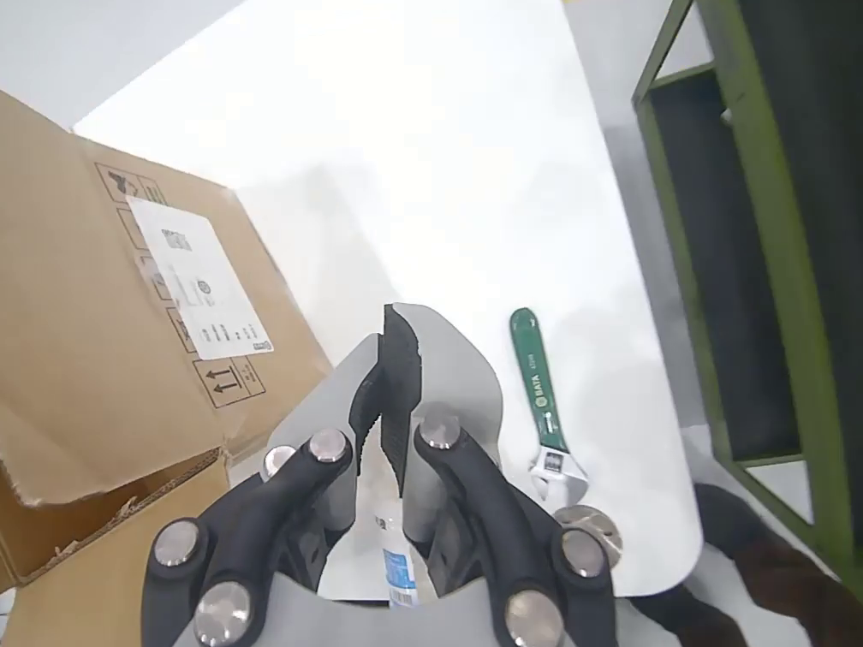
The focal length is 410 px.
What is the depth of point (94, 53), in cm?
130.5
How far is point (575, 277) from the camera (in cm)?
30.2
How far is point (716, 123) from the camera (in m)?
0.642
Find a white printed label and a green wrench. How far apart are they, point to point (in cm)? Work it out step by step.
White printed label: at (219, 316), depth ≈ 28.3 cm
Green wrench: at (558, 476), depth ≈ 31.3 cm
Gap across the image ≈ 27.8 cm
Depth gap = 31.3 − 28.3 = 3.0 cm
Distance = √(gap across the image² + depth gap²) = √(27.8² + 3.0²) = 28.0 cm
